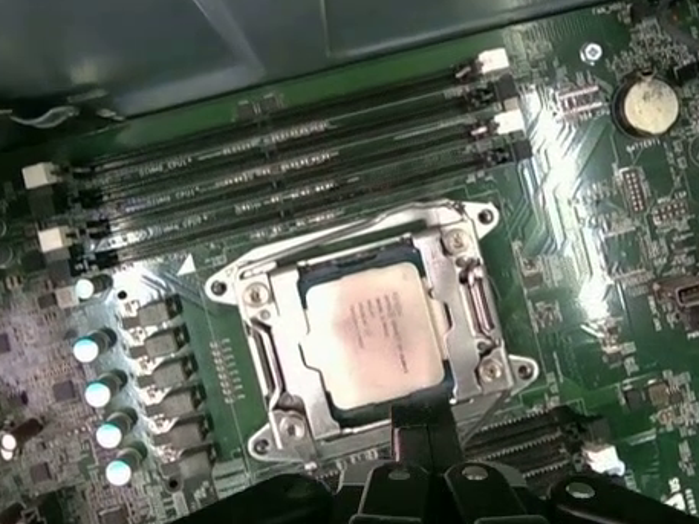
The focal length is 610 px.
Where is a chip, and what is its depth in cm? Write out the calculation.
Location: (372, 339)
Edges: (305, 352), (433, 322)
Span in the image = √((433 − 305)² + (352 − 322)²) = 131 px
Real span ≈ 4.4 cm
Distance = focal length × real span / span in the image = 610 × 4.4 / 131 = 20.5 cm
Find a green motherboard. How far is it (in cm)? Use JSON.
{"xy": [586, 126], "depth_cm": 21.5}
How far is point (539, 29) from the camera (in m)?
0.214
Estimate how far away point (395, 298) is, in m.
0.201
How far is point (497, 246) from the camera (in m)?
0.212
